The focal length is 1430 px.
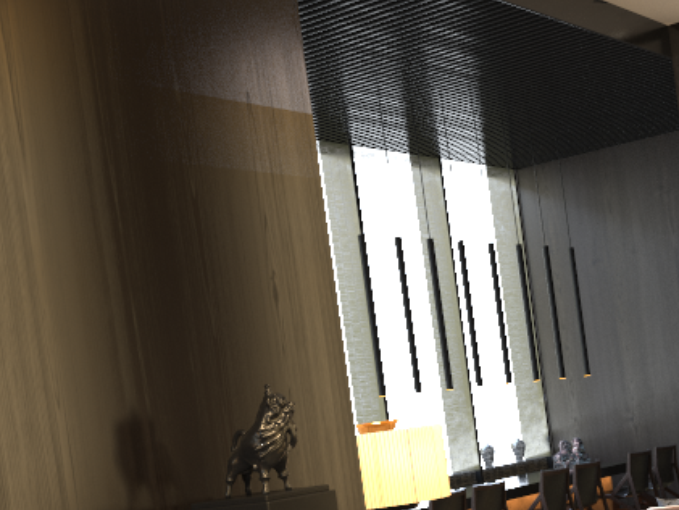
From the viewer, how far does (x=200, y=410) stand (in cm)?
332

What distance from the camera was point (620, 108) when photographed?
43.3ft

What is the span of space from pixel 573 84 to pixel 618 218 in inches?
130

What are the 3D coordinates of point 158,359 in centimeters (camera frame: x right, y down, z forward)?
(-41, 24, 325)

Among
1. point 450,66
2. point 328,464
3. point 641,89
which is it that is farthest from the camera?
point 641,89

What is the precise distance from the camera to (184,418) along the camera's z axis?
129 inches

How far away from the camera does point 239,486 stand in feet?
11.1

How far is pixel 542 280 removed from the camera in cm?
1553

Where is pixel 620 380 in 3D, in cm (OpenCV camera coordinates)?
(296, 130, 1493)

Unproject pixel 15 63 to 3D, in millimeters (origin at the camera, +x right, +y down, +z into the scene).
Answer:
(-665, -385, 3090)

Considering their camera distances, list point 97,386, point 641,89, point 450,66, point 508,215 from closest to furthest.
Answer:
point 97,386 → point 450,66 → point 641,89 → point 508,215

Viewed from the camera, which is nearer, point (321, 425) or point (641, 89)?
point (321, 425)

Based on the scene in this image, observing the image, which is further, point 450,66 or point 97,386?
point 450,66

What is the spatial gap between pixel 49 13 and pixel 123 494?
104 cm

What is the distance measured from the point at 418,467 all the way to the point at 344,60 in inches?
269

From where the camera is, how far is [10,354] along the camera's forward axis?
9.58ft

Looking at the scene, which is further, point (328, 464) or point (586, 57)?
point (586, 57)

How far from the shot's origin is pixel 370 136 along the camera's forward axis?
13.1 metres

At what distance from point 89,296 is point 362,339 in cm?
999

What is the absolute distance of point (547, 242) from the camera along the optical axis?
15501 millimetres

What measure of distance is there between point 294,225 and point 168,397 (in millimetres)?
683

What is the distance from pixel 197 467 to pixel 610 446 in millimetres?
12218

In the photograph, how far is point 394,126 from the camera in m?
12.8
